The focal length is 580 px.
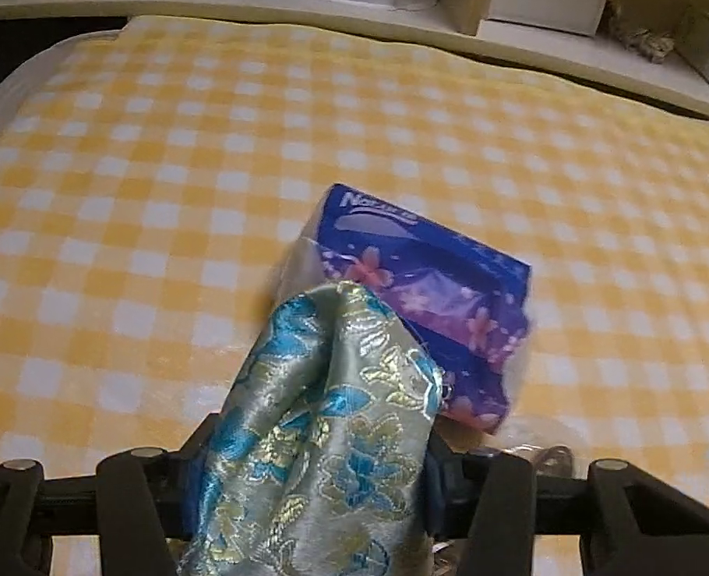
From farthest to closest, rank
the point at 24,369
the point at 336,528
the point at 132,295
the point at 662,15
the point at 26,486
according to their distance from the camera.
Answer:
the point at 662,15 → the point at 132,295 → the point at 24,369 → the point at 336,528 → the point at 26,486

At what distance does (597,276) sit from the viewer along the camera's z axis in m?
0.38

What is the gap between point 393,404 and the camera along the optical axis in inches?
4.37

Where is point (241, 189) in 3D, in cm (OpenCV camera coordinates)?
(-6.9, -6.0, 35.1)

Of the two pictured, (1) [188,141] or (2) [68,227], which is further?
(1) [188,141]

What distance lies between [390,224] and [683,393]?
0.23m

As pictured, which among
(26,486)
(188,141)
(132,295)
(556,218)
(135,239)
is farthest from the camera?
(556,218)

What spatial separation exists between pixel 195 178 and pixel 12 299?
0.460 feet

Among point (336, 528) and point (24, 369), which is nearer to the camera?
point (336, 528)

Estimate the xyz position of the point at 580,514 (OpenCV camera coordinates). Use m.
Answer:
(0.039, 0.038, 0.088)

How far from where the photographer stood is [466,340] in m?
0.26

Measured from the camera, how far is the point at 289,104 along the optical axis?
16.82 inches

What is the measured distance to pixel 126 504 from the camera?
0.248 ft

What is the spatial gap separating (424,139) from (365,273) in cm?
20.7

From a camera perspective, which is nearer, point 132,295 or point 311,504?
point 311,504

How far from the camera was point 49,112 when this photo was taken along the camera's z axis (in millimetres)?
362

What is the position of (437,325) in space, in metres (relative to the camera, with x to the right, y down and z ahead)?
(0.037, 0.017, 0.257)

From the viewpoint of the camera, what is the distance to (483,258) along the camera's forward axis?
0.28 meters

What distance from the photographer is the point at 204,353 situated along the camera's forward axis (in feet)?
0.88

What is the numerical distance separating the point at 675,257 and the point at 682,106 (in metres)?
0.32

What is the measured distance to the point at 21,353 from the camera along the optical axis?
0.782 feet

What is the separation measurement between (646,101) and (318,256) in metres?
0.55

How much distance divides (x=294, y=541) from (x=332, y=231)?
188 millimetres
